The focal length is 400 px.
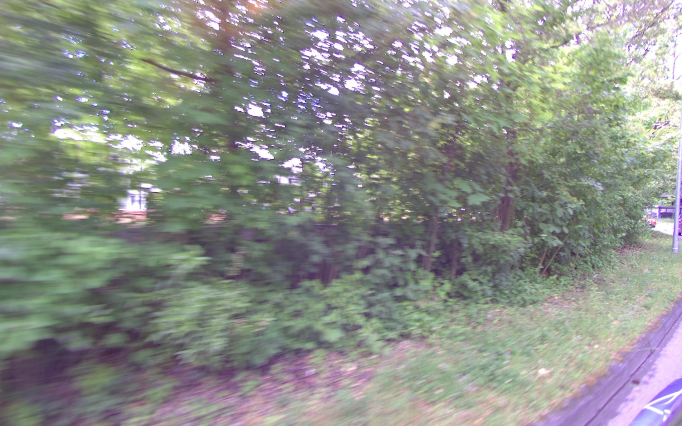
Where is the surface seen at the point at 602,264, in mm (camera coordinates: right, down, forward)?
(6430, 1212, 9825)

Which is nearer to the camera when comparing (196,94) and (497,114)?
(196,94)

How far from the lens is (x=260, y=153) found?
303cm

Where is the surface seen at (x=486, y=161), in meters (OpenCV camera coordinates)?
(1.97, -0.66, 5.39)

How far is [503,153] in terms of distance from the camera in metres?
5.92

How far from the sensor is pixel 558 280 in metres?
7.35

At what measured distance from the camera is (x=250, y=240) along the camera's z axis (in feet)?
10.8

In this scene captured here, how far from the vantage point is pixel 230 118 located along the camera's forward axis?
303 centimetres

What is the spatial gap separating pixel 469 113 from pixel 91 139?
3.54m

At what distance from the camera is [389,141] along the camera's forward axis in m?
3.43

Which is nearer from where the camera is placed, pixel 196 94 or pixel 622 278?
pixel 196 94

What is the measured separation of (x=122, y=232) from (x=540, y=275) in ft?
20.4

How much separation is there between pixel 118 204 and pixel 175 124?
2.86ft

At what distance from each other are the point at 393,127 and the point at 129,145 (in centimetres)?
254

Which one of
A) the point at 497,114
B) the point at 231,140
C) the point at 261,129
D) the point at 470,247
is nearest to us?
the point at 261,129

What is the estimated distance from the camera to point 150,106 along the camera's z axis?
266 centimetres

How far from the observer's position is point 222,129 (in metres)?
3.08

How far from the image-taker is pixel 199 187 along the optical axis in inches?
109

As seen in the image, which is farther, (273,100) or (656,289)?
(656,289)

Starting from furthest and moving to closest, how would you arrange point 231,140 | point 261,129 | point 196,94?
point 231,140
point 261,129
point 196,94

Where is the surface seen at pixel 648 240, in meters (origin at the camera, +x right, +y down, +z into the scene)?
(13.75, 1.16, 17.90)

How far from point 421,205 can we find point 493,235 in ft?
3.96

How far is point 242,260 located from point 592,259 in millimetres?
8791
